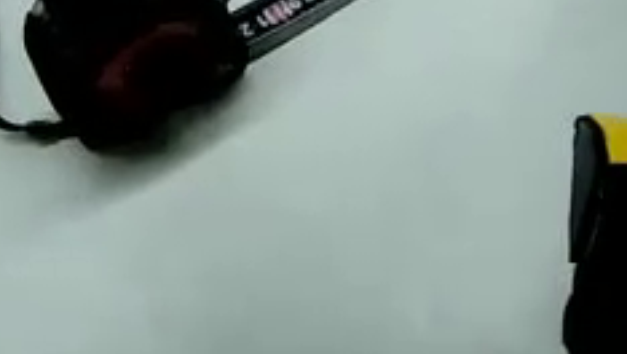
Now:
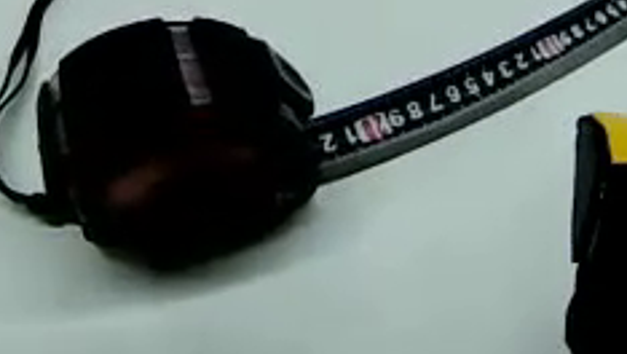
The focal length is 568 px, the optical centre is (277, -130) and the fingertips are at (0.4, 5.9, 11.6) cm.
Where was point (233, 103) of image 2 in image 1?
out of view
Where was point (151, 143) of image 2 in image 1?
[121, 37]
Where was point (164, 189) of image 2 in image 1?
[134, 69]
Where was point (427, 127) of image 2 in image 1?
[319, 6]
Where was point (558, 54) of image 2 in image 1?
out of view
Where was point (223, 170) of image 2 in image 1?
[175, 46]
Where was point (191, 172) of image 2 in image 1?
[151, 51]
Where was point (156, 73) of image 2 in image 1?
out of view
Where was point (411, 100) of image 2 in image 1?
out of view
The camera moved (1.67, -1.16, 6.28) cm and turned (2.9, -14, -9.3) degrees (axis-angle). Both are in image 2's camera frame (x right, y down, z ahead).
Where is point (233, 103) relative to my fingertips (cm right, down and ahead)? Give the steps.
Same point in image 1: out of view, so can't triangulate
Estimated depth ≈ 14.1 cm
Right of the camera ≈ -1.1 cm
Down from the camera ≈ 6.2 cm
Offset = (right, down, depth) - fingertips = (-1.1, 6.2, 14.1) - (0.4, 5.9, 11.6) = (-1.5, 0.3, 2.5) cm
Between the fingers? no
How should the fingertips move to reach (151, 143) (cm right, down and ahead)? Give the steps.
Same point in image 1: (121, 37)
Lens distortion: too large to triangulate
Estimated depth ≈ 13.1 cm
Right of the camera ≈ -3.2 cm
Down from the camera ≈ 7.0 cm
Offset = (right, down, depth) - fingertips = (-3.2, 7.0, 13.1) - (0.4, 5.9, 11.6) = (-3.6, 1.1, 1.5) cm
Between the fingers? no
